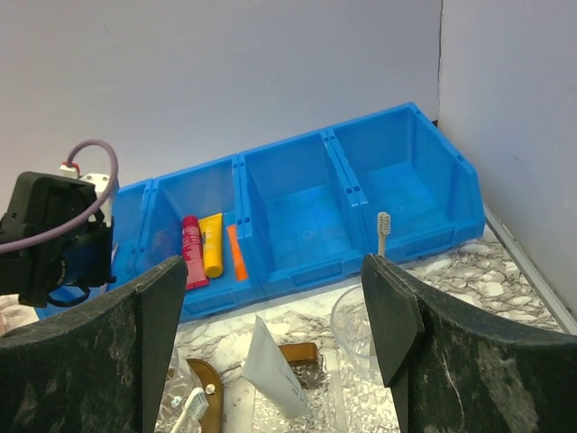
Project the fingertip-to-red tube vector onto the approach axis: how long is it?
Roughly 19.8 centimeters ahead of the tips.

Is the red tube leftwards compared to the claw?
Yes

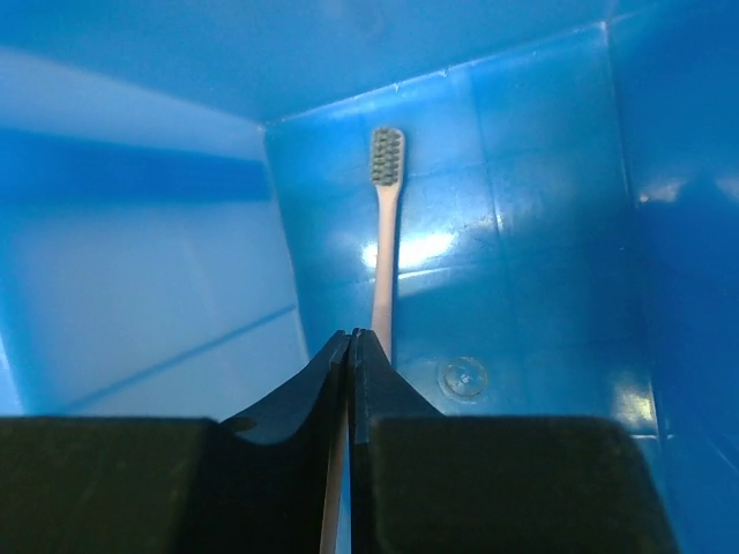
Project the fingertip-to-toothbrush at 388,141 vector onto the approach axis: how long is it?
Roughly 5.9 centimeters ahead of the tips.

Is the toothbrush at 388,141 leftwards compared to the claw?
No

